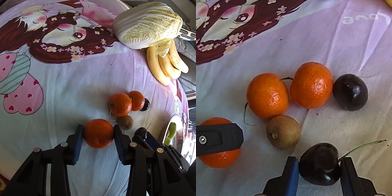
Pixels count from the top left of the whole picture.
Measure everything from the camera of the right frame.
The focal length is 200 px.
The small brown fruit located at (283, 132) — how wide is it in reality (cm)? 2.6 cm.
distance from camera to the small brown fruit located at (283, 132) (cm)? 13.5 cm.
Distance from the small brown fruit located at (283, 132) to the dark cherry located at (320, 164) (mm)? 37 mm.
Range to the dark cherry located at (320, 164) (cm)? 11.5 cm.
